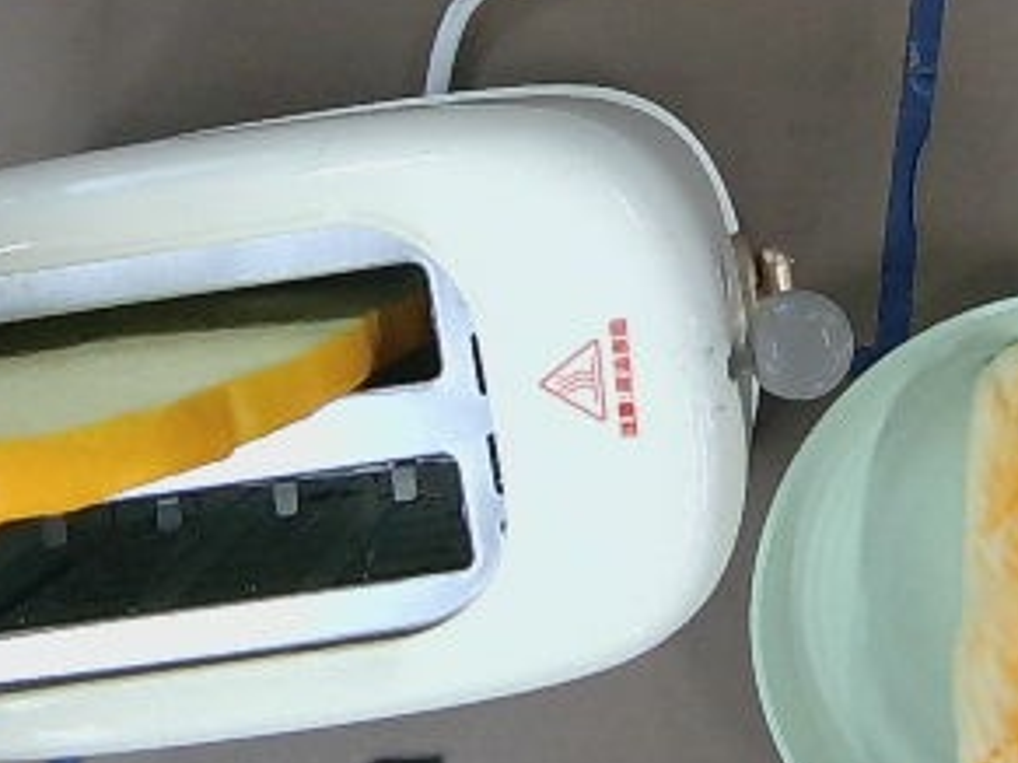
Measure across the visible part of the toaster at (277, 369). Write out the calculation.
Real span: about 13.0 cm
Opposite edges: (237, 126), (337, 723)
Apparent span = sqrt((337 - 237)^2 + (723 - 126)^2) = 605 px
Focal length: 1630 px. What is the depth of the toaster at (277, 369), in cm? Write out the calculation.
Distance = focal length * real span / apparent span = 1630 * 13.0 / 605 = 35.0 cm
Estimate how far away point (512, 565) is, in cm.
34.4
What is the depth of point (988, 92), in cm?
48.6
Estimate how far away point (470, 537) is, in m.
0.354
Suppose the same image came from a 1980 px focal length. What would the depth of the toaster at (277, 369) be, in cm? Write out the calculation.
Distance = focal length * real span / apparent span = 1980 * 13.0 / 605 = 42.5 cm
